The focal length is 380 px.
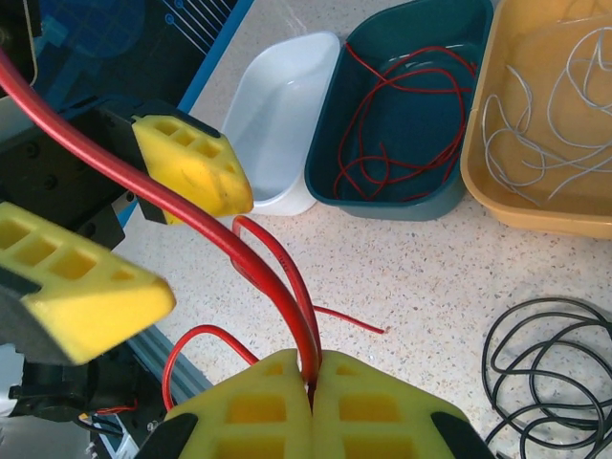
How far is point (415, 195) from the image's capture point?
1.260 ft

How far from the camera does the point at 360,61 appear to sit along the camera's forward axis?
1.475 ft

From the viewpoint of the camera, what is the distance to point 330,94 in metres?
0.42

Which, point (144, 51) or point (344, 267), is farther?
point (144, 51)

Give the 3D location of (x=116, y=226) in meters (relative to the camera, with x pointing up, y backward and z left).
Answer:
(0.004, -0.194, 0.099)

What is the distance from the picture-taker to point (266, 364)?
0.268 ft

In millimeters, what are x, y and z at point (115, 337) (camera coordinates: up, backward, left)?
(-34, -121, 62)

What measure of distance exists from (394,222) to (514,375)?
0.577ft

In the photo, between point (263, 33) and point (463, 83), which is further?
point (263, 33)

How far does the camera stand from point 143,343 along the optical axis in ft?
1.76

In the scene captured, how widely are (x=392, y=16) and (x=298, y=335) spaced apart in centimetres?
44.4

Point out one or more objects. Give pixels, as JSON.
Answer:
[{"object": "red cable", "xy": [214, 228]}]

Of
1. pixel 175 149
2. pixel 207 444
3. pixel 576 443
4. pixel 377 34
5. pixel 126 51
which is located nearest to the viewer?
pixel 207 444

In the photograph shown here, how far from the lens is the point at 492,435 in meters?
0.28

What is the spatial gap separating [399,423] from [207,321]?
1.506 ft

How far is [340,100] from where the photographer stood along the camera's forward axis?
17.15 inches

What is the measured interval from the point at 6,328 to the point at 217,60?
74.6 centimetres

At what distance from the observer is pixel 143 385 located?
1.621ft
